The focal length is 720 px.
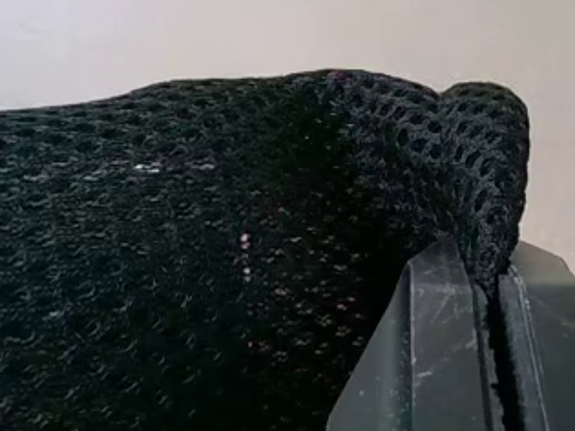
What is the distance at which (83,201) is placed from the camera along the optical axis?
10.2 cm

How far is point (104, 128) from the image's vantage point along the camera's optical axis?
11.4 cm

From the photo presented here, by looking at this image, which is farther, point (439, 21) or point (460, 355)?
point (439, 21)

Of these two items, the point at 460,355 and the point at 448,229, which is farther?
the point at 448,229

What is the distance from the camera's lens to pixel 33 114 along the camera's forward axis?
0.12m

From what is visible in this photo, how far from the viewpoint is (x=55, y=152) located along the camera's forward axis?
109 mm

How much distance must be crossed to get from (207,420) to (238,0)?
172 mm

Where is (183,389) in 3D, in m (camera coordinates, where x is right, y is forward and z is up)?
(-0.013, 0.092, -0.022)

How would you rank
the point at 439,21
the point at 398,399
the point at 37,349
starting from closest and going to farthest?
the point at 398,399
the point at 37,349
the point at 439,21

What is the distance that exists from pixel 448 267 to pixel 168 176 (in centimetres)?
4.7

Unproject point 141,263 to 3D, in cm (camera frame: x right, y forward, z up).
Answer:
(-1.9, 9.7, -0.6)

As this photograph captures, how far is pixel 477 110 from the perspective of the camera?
3.50 inches

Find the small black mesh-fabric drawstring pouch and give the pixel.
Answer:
(92,296)

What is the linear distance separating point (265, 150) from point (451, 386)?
0.06 m

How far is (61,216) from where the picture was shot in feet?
0.33

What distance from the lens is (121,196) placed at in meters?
0.10

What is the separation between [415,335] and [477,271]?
0.01 metres

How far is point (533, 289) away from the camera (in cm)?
6.9
